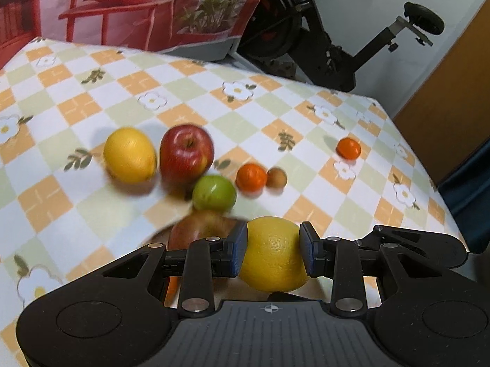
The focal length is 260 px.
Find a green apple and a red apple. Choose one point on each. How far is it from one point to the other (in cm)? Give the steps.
Green apple: pixel (214, 192), depth ≈ 25.1 cm
Red apple: pixel (187, 147), depth ≈ 25.6 cm
Gap across the image ≈ 5.4 cm
Depth gap = 25.6 - 25.1 = 0.5 cm
Straight-line distance = √(gap across the image² + depth gap²) = √(5.4² + 0.5²) = 5.4 cm
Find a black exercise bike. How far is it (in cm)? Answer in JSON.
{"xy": [274, 32], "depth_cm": 128.4}
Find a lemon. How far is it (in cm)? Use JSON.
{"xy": [272, 265], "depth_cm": 15.1}
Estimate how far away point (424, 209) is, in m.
0.446
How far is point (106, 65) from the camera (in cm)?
36.2
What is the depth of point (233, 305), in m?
0.060
